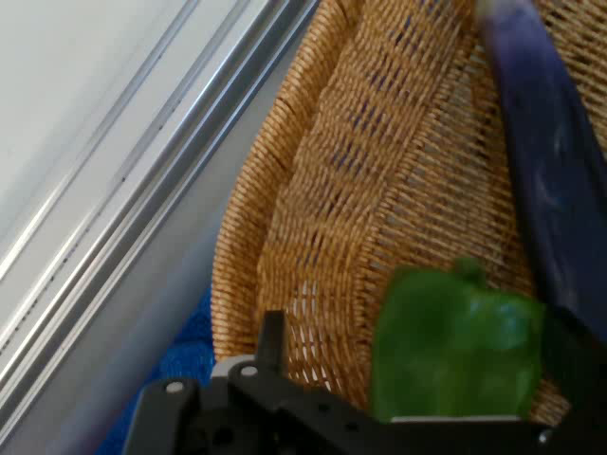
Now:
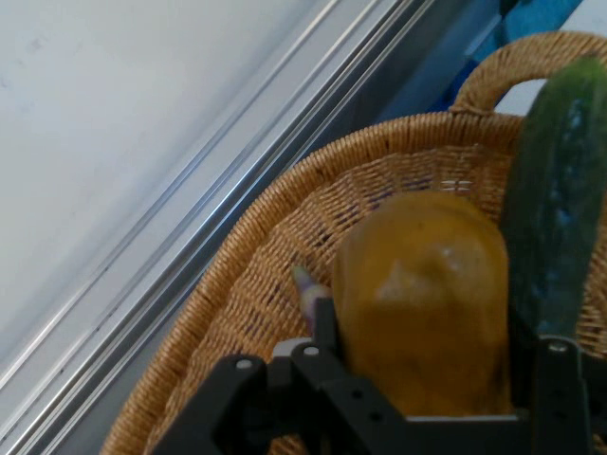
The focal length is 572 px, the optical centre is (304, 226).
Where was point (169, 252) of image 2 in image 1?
[242, 27]
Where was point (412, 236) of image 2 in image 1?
out of view
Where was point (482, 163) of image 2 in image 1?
out of view
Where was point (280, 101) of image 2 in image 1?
out of view
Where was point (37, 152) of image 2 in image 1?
out of view
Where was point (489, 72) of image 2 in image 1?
out of view
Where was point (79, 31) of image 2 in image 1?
out of view
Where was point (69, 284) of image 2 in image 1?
[123, 78]
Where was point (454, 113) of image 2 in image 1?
out of view
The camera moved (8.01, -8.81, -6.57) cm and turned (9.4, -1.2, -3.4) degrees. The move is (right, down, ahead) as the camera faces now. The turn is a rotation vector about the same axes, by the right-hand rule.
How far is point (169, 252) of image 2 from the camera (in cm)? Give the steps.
Same point in image 1: (242, 27)
Lens distortion: small
Without the rotation = (242, 27) rotated by (-9.4, 1.2, 3.4) degrees = (265, 125)
Shift in y = 125 - 252 = -127 px
Pixels from centre = 125 - 226 = -101 px
Depth = (focal length · move down - pixels from centre · move ahead) / shift = (572 · (-8.81) - (-101) · (-6.57)) / (-127) = (-5039.32 - 663.57) / (-127) = -5702.89 / (-127) = 44.9 cm
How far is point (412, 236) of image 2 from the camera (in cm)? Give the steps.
Same point in image 1: out of view, so can't triangulate
Estimated depth ≈ 15.1 cm
